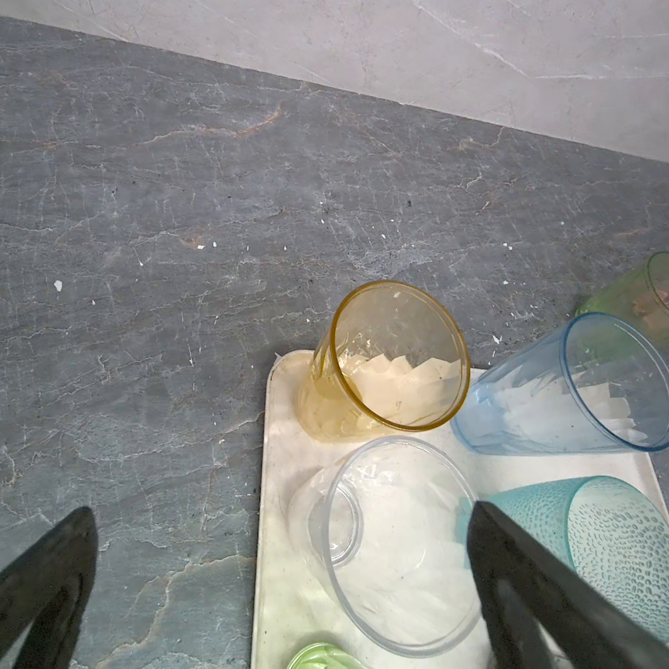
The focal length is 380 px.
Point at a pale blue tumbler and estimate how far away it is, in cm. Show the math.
Position in the image: (543, 400)
Opposite edges: (563, 324), (567, 453)
Size in the image = sqrt((567 - 563)^2 + (453 - 324)^2) = 129 px
Real size: about 8.0 cm
Distance from the camera = focal length * real size / size in the image = 380 * 8.0 / 129 = 23.6 cm
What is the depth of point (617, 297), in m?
0.384
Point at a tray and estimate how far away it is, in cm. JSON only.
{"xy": [297, 614], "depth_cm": 27.0}
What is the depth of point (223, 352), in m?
0.338
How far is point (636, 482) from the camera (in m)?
0.366
